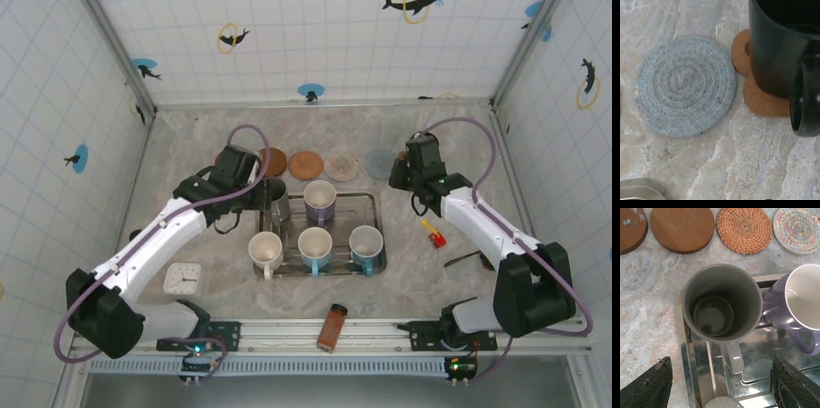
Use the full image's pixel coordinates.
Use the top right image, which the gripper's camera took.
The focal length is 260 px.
Would a 2.1in slot accommodate the blue-grey coaster at (685, 85) widthwise?
no
What is the Euclidean distance between the blue-grey coaster at (685, 85) and the black mug at (819, 25), in inches?
5.3
distance from camera to the cork coaster at (766, 100), in inches?
9.3
